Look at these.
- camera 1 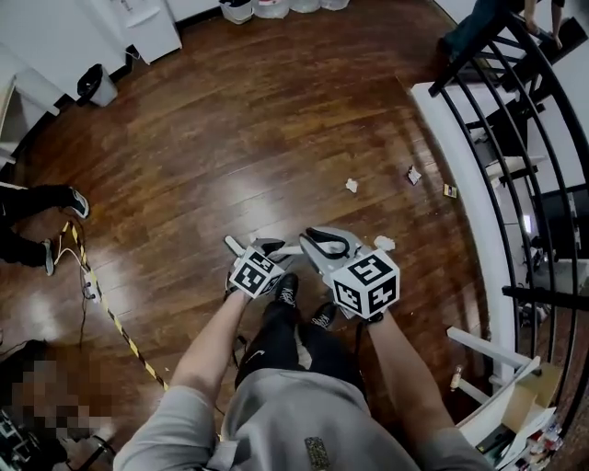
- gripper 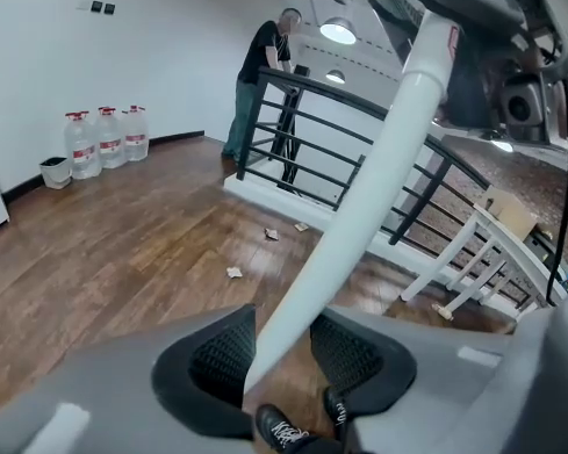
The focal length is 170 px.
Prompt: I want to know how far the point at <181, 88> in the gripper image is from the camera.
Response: 1622 mm

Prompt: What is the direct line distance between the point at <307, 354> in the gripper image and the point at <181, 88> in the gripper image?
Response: 2805 mm

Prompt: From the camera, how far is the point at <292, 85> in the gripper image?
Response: 971 mm

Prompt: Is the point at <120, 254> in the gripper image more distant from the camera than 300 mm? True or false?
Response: True

